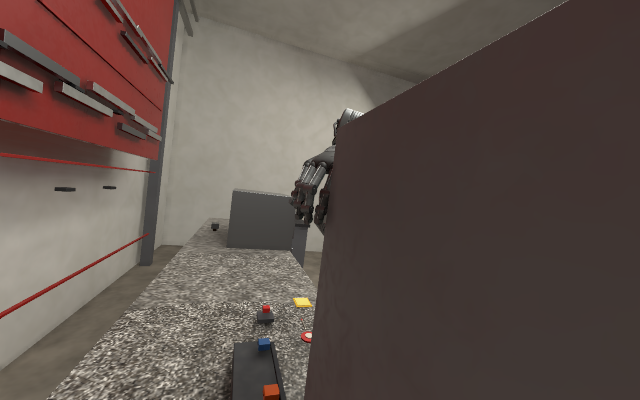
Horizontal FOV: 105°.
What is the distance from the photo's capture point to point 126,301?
263.5 centimetres

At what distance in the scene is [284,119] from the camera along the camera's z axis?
545.1 centimetres

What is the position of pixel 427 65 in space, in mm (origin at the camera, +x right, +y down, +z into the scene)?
(2421, -3030, 5536)

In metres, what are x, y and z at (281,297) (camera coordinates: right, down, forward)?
(-0.178, 0.451, 1.137)

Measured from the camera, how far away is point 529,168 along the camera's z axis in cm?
13.7

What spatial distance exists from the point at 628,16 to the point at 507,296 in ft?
0.464

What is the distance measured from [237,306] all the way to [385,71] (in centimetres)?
645.8

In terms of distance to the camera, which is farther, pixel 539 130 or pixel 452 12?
pixel 452 12

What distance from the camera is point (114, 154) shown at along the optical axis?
2.719m

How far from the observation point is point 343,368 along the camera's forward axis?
31.7 centimetres

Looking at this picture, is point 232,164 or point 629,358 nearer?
point 629,358

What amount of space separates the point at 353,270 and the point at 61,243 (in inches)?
110.21

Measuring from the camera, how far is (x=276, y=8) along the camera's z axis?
14.270 ft

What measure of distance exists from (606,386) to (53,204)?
2.831 m

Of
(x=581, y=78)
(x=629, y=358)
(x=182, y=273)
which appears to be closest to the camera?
(x=629, y=358)

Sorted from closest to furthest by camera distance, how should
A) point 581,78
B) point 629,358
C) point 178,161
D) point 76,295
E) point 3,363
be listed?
1. point 629,358
2. point 581,78
3. point 3,363
4. point 76,295
5. point 178,161

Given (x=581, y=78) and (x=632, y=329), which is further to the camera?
(x=581, y=78)

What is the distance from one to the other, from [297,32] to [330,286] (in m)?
5.766

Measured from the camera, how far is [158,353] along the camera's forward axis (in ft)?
2.262

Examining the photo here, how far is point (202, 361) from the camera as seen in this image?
2.231ft

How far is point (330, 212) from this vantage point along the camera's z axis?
0.421 m

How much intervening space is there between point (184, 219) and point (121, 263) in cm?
183.2

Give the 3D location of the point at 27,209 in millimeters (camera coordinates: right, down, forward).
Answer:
(-1991, 65, 1673)
